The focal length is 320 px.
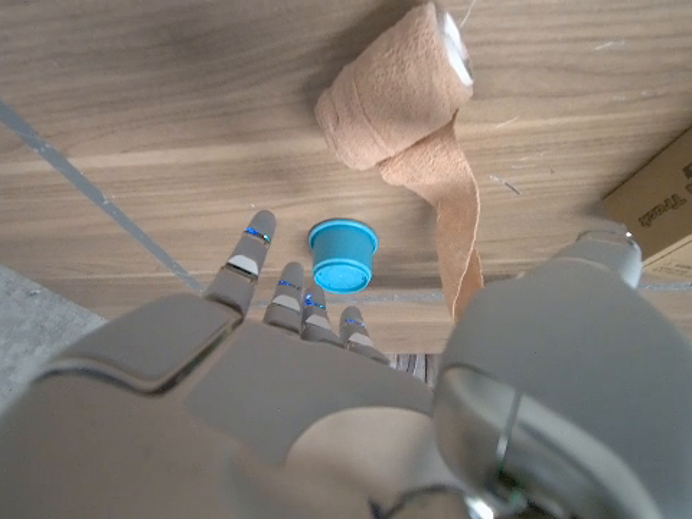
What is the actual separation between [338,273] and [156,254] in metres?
0.224

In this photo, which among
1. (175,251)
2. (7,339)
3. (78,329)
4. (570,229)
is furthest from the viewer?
(78,329)

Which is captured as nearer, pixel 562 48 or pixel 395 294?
pixel 562 48

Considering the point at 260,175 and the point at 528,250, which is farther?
the point at 528,250

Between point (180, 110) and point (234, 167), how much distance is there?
0.175ft

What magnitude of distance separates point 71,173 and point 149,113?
0.113m

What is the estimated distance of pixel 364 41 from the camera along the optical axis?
191 millimetres

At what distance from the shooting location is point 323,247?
314 mm

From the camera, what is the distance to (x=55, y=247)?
383 millimetres

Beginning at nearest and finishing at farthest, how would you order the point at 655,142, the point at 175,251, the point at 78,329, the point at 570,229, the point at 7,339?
the point at 655,142, the point at 570,229, the point at 175,251, the point at 7,339, the point at 78,329

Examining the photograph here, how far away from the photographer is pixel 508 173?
265mm

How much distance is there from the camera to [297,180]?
281 mm

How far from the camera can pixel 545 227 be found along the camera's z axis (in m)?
0.317

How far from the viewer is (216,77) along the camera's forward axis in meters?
0.211

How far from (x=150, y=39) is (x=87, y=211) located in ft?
0.673

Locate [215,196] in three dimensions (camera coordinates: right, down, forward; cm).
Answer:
(-11.9, -5.3, 30.0)

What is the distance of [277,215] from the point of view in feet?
1.045

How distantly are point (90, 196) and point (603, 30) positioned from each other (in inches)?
16.08

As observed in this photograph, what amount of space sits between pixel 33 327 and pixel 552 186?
2.148 ft

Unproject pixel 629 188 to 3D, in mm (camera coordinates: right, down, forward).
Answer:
(234, -54, 259)

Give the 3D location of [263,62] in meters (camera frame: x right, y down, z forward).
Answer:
(-0.051, -0.112, 0.203)

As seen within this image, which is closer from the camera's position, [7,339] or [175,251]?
[175,251]

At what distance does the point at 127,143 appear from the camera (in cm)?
25.7
